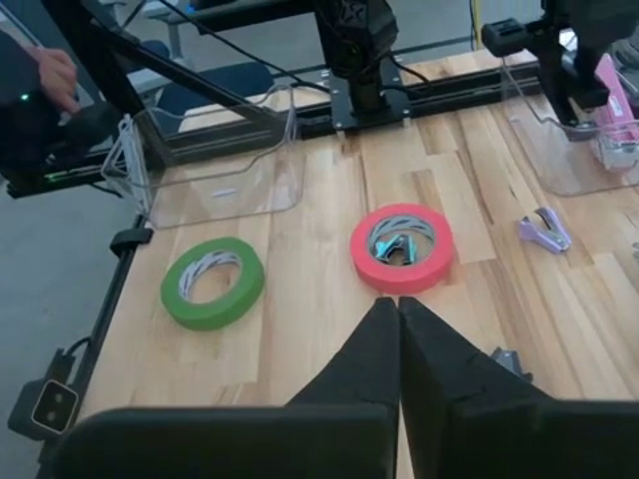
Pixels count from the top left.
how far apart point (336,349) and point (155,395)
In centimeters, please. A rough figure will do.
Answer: 20 centimeters
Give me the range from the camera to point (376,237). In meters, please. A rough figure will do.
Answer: 0.51 meters
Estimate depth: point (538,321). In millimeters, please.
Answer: 411 millimeters
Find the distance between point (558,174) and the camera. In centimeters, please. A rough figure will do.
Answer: 51 centimeters
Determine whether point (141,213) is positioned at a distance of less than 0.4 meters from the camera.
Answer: no
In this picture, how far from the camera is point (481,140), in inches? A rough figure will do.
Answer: 24 inches
